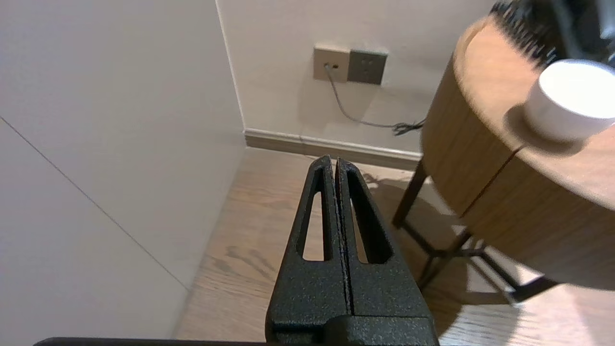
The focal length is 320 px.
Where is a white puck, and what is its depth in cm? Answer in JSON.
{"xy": [569, 98], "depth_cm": 29.5}
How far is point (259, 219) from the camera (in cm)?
90.5
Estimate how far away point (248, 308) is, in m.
0.760
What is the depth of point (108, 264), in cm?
49.0
